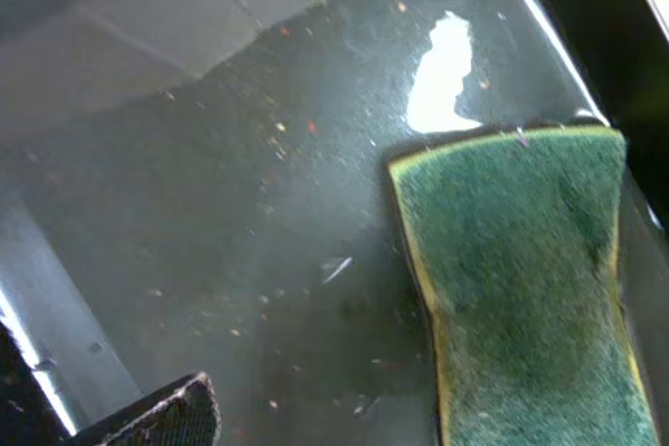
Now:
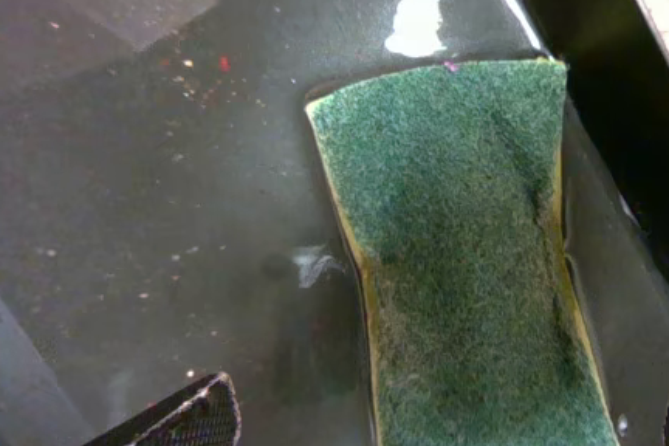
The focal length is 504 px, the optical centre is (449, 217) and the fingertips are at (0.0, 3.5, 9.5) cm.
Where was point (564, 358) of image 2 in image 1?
[621, 401]
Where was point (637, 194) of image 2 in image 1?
out of view
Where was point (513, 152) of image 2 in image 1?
[577, 216]
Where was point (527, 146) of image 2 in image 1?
[589, 210]
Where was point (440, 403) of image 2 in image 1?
[508, 440]
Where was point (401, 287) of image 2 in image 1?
[473, 333]
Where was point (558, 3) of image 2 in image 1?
[613, 77]
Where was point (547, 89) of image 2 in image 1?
[609, 160]
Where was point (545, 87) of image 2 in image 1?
[607, 159]
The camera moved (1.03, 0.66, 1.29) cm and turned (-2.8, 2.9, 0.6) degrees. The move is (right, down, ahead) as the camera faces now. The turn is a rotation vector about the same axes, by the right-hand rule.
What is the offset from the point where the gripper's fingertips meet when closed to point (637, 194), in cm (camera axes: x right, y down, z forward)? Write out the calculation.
In image 1: out of view, so can't triangulate
Depth: about 12.3 cm
Right of the camera = (x - centre x) * depth / focal length = (637 - 449) * 12.3 / 504 = 4.6 cm
Down from the camera = (y - centre y) * depth / focal length = (194 - 217) * 12.3 / 504 = -0.6 cm
From the fingertips = (right, down, depth) - fingertips = (4.6, -0.6, 12.3) - (0.0, 3.5, 9.5) = (4.6, -4.1, 2.8) cm
Between the fingers? no
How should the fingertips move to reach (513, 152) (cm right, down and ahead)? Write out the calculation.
In image 1: (577, 216)
Lens distortion: small
Corrected for the turn = (577, 216) rotated by (2.8, -2.9, -0.6) degrees = (550, 190)
Disparity in y = 190 - 152 = 38 px
Pixels from centre = 190 - 217 = -27 px
Depth = (focal length * move down - pixels from centre * move ahead) / disparity = (504 * 0.66 - (-27) * 1.29) / 38 = (332.64 - (-34.83)) / 38 = 367.47 / 38 = 9.7 cm
Right of the camera = (x - centre x) * depth / focal length = (513 - 449) * 9.7 / 504 = 1.2 cm
Down from the camera = (y - centre y) * depth / focal length = (152 - 217) * 9.7 / 504 = -1.3 cm
From the fingertips = (right, down, depth) - fingertips = (1.2, -1.3, 9.7) - (0.0, 3.5, 9.5) = (1.2, -4.8, 0.2) cm
Between the fingers? no
